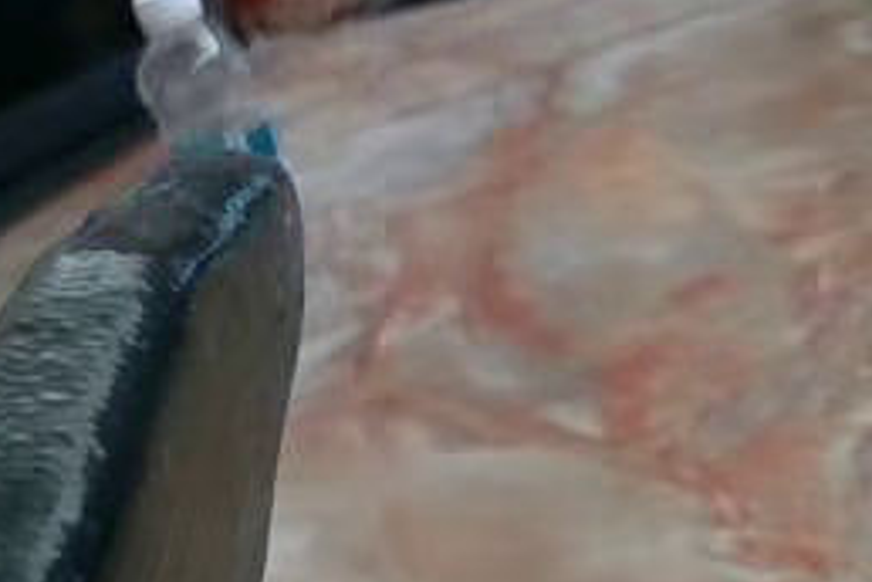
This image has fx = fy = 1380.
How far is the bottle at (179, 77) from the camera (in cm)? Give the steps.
True span: about 5.1 cm
Endpoints: (138, 92), (244, 55)
Apparent span = sqrt((244 - 138)^2 + (92 - 55)^2) = 112 px
Depth = focal length * true span / apparent span = 1380 * 5.1 / 112 = 62.8 cm
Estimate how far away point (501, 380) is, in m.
0.466
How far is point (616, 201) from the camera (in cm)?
59.2
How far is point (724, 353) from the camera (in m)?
0.439
